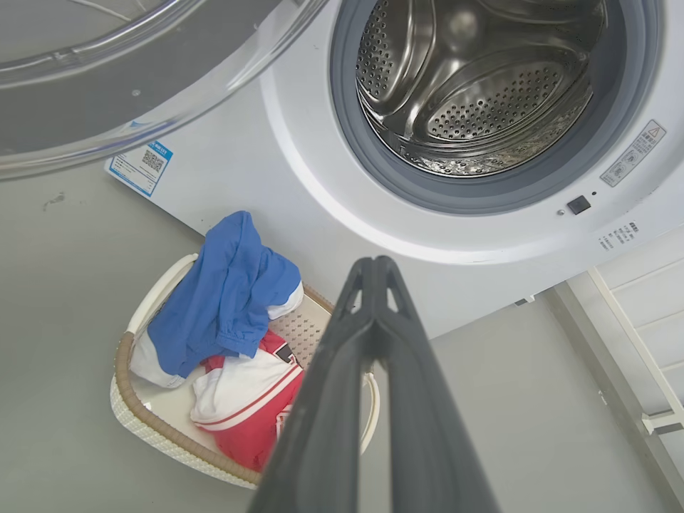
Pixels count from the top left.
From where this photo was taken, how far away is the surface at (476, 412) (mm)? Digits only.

872

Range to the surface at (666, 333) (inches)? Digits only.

57.6

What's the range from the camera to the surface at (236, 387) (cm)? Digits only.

46.2

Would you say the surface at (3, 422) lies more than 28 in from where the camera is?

No

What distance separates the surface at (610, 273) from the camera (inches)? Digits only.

63.4

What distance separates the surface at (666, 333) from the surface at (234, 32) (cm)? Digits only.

206.8

